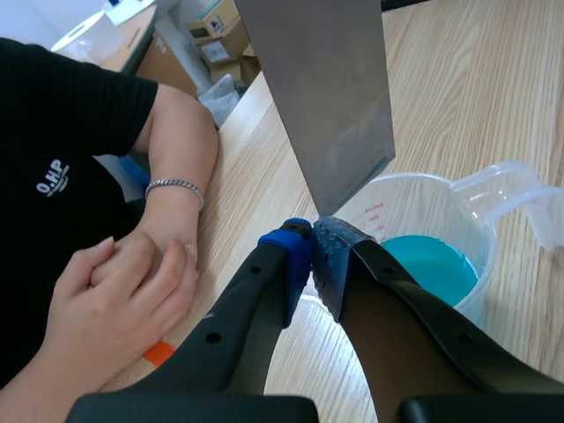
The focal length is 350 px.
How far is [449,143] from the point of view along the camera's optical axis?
0.31 m

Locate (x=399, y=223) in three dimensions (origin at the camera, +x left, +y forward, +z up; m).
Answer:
(-0.074, 0.223, -0.003)

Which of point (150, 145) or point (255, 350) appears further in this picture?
point (150, 145)

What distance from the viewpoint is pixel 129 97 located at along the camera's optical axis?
0.47 m

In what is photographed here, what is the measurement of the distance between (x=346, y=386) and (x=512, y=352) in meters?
0.10

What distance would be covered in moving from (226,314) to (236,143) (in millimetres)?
416

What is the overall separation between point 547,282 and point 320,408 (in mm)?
161

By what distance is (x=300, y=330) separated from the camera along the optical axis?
0.26m

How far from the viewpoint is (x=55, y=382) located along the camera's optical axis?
11.06 inches

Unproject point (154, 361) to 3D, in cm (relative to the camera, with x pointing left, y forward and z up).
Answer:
(11.6, 30.8, -12.8)

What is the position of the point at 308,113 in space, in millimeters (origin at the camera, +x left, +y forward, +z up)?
(-7, 103, 31)

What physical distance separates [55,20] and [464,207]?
2.06 meters

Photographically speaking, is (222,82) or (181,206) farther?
(222,82)

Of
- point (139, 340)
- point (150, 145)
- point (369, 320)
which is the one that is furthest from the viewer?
point (150, 145)

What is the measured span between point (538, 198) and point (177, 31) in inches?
74.98

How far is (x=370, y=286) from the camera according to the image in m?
0.09

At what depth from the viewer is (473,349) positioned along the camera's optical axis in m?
0.06

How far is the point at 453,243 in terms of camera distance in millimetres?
209

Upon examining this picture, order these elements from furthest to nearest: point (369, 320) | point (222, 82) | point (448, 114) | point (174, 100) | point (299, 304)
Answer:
point (222, 82), point (174, 100), point (448, 114), point (299, 304), point (369, 320)

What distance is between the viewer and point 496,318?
0.21 meters

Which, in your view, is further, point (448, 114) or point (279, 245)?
point (448, 114)

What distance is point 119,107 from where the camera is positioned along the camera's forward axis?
1.532ft

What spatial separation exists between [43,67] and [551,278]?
558 mm
